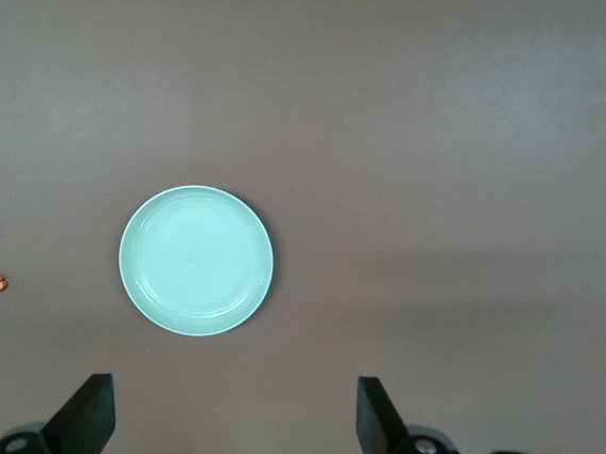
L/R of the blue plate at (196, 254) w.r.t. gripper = left
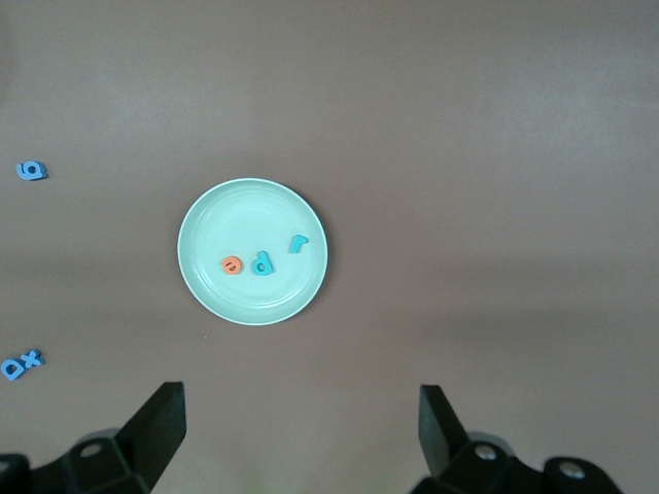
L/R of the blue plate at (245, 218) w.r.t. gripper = left
